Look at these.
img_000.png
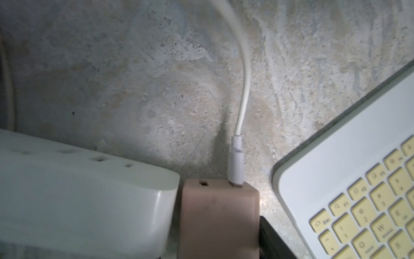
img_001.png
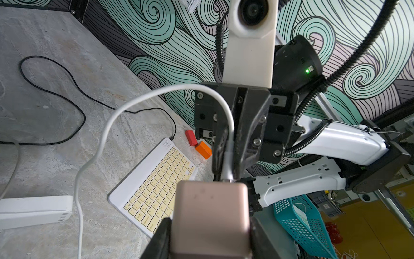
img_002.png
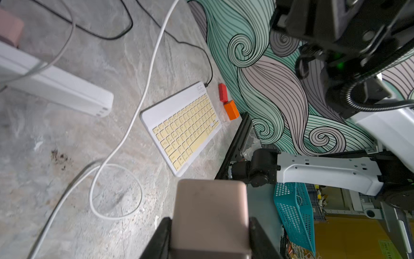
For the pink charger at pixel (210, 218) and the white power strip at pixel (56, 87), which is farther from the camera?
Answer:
the white power strip
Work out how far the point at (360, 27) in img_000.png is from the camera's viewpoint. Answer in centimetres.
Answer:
11.5cm
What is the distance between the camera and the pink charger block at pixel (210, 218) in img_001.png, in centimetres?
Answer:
8.5cm
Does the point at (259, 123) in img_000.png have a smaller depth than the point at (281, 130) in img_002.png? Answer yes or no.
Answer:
yes
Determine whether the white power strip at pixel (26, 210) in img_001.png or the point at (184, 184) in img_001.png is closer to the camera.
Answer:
the point at (184, 184) in img_001.png
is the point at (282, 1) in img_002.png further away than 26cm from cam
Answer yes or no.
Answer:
no
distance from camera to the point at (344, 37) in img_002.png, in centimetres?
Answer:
14.3cm
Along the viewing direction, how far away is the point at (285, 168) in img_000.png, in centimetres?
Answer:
10.3cm
